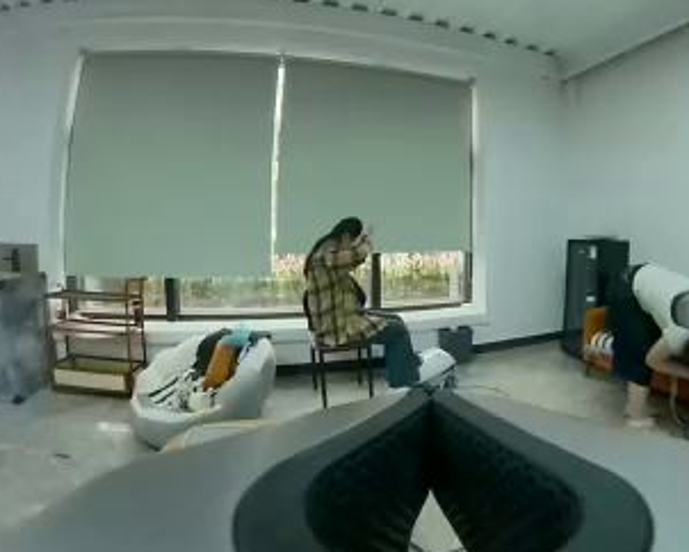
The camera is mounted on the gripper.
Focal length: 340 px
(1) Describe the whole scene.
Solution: This is a bright room with pale walls and a wide window mostly covered by grey-green blinds. A person in a plaid shirt sits near the window with their arms raised, while another person bends over by an orange seat on the right. A shelf rack and a rounded pale seat piled with things are on the left, and part of the gripper fills the bottom of the view.
(2) How far do you reckon the point at (x=521, y=350) is from the point at (x=350, y=85) in meters?
Solution: 2.93
(3) How far does the point at (x=268, y=295) lie from the point of view of this shot in meters?
Solution: 3.06
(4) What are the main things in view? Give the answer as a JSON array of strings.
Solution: ["window blinds", "person in a plaid shirt", "stool or chair", "rounded pale seat with a pile of items on it", "shelf rack", "dark cabinet", "person bending over", "orange seat", "black and grey gripper"]
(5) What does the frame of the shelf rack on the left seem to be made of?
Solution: It seems to be made of metal.
(6) Could you estimate how far the seated person seen at (x=343, y=302) is from the camera in meters?
Solution: 2.26
(7) Estimate, in the real 3D scene, the distance from the seated person seen at (x=343, y=302) to the point at (x=181, y=370). Give it in meters.
Solution: 1.17
